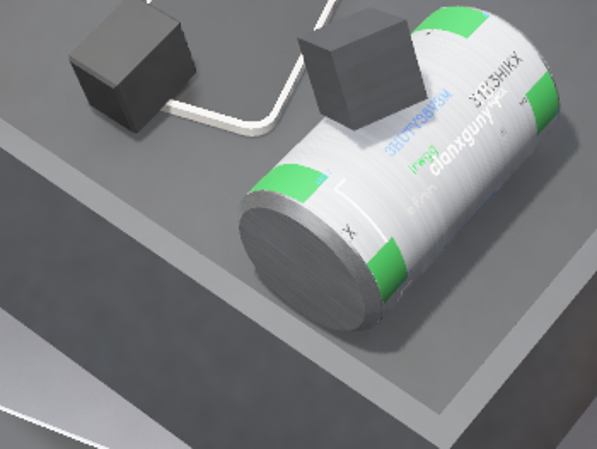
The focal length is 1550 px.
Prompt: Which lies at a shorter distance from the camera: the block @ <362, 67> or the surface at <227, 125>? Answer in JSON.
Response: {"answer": "block @ <362, 67>"}

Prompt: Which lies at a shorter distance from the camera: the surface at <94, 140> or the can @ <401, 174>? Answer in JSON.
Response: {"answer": "can @ <401, 174>"}

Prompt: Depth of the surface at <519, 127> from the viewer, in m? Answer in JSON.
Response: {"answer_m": 0.575}

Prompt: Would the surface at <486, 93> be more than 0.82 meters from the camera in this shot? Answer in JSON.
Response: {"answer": false}

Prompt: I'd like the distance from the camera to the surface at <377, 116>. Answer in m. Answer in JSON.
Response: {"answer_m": 0.535}

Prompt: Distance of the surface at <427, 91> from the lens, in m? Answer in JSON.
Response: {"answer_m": 0.561}

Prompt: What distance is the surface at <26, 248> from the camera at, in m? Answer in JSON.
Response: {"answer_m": 0.529}

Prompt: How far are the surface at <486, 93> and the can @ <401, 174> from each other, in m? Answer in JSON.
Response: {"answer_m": 0.050}

